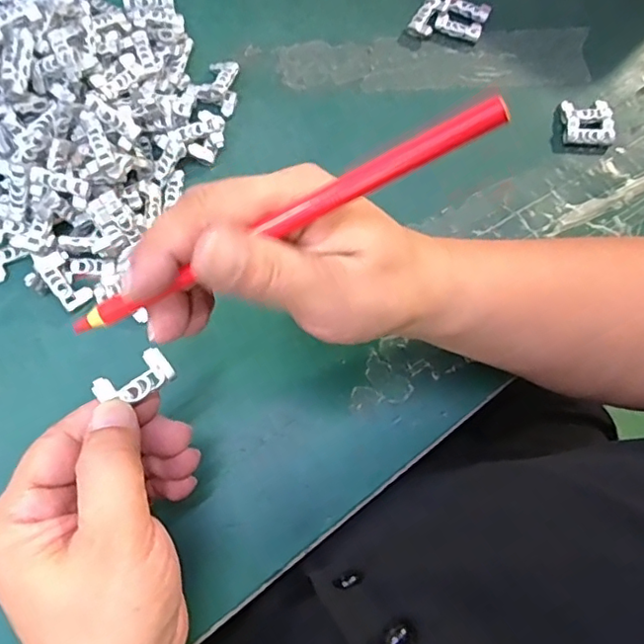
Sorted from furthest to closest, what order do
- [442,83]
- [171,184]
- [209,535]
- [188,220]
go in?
[442,83] → [171,184] → [209,535] → [188,220]

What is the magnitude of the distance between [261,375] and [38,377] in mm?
117

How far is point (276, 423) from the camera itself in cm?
29.2

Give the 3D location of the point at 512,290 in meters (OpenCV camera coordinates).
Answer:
(0.081, -0.013, 0.239)

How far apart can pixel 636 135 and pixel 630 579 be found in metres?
0.290

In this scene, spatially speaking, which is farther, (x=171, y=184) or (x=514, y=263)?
(x=171, y=184)

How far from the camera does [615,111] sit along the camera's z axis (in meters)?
0.356

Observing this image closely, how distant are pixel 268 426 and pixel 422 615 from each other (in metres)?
0.124

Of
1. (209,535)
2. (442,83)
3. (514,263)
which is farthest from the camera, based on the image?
(442,83)

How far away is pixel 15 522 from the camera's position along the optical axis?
0.634 ft

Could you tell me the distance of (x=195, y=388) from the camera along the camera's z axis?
0.293 m

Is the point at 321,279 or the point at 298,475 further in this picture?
the point at 298,475

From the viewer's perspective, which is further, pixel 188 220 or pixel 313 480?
pixel 313 480

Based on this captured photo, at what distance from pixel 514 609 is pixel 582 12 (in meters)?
0.376

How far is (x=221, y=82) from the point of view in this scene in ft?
1.087

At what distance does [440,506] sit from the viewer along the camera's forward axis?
25.1 cm

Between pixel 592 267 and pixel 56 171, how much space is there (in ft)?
0.890

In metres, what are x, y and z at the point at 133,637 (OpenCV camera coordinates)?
(-0.063, 0.105, 0.187)

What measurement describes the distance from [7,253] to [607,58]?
1.269ft

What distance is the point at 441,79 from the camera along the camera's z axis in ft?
1.169

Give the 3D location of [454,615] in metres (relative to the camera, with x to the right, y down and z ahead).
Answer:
(0.045, 0.100, 0.190)

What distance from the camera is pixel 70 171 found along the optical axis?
0.296 metres

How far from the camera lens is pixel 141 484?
20.4 cm
